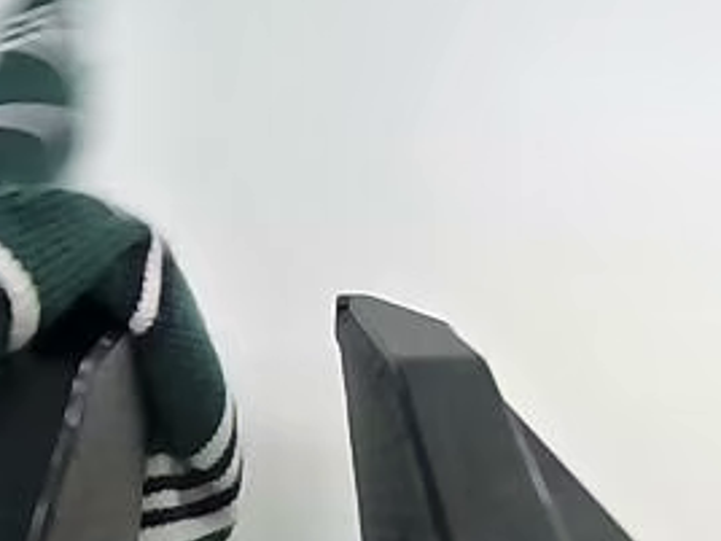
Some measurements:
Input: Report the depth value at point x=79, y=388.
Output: 2.6 in
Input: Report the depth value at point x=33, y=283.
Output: 2.7 in
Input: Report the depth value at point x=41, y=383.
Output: 2.6 in
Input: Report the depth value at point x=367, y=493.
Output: 3.1 in
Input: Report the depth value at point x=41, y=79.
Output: 6.8 in
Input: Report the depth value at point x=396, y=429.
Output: 2.8 in
